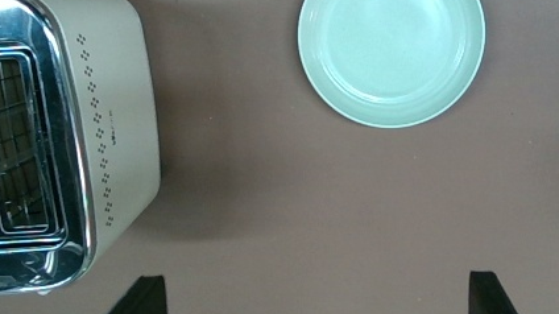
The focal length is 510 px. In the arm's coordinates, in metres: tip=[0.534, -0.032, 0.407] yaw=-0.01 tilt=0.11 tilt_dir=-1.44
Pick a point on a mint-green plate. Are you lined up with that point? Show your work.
Mint-green plate: at (392, 19)
Going straight down, the gripper lands at: (338, 77)
Gap right in the image ≈ 0.060 m
Gap up in the image ≈ 0.062 m
Image right, in the arm's axes = (cos(yaw), sin(yaw)) = (cos(-0.01), sin(-0.01)) = (1.000, -0.010)
Image up, in the arm's axes = (-sin(yaw), cos(yaw)) = (0.010, 1.000)
Move = gap right × image right + gap up × image up = 0.060 × (1.000, -0.010) + 0.062 × (0.010, 1.000) = (0.061, 0.061) m
Goal = tip + move = (0.534, -0.032) + (0.061, 0.061) = (0.595, 0.029) m
Distance to move = √(0.061² + 0.061²) = 0.086 m
Lined up (within 0.02 m)? 0.086 ≥ 0.02, so no
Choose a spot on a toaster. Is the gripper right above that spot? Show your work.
Toaster: at (42, 60)
Going straight down, the gripper lands at: (338, 77)
Gap right in the image ≈ -0.217 m
Gap up in the image ≈ 0.048 m
Image right, in the arm's axes = (cos(yaw), sin(yaw)) = (cos(-0.01), sin(-0.01)) = (1.000, -0.010)
Image up, in the arm's axes = (-sin(yaw), cos(yaw)) = (0.010, 1.000)
Move = gap right × image right + gap up × image up = -0.217 × (1.000, -0.010) + 0.048 × (0.010, 1.000) = (-0.217, 0.050) m
Goal = tip + move = (0.534, -0.032) + (-0.217, 0.050) = (0.317, 0.018) m
Distance to move = √((-0.217)² + 0.050²) = 0.223 m
Lined up (within 0.02 m)? 0.223 ≥ 0.02, so no
